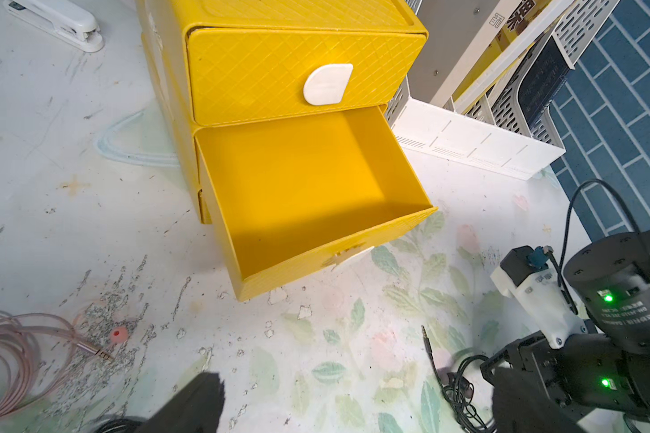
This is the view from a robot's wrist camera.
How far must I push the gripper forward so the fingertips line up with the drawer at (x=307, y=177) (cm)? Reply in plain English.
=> Still 22.2 cm.
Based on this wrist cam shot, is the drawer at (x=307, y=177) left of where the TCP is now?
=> yep
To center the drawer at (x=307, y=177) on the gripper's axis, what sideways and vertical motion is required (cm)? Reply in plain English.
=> It's 4.9 cm to the left and 2.7 cm down.
